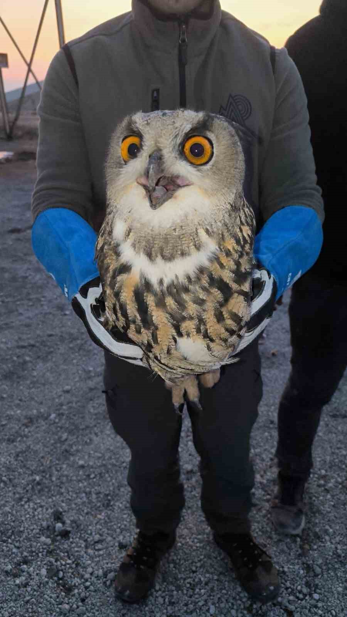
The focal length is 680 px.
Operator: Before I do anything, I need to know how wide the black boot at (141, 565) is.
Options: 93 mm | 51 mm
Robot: 93 mm
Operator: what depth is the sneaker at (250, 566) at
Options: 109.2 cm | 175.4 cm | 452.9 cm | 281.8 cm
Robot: 175.4 cm
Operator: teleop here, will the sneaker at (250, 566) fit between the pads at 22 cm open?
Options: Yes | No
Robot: Yes
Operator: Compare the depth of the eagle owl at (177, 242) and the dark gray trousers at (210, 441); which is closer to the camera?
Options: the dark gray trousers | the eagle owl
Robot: the eagle owl
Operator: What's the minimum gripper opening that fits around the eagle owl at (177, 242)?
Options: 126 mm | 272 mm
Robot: 272 mm
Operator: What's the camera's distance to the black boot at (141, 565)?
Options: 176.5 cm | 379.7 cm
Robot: 176.5 cm
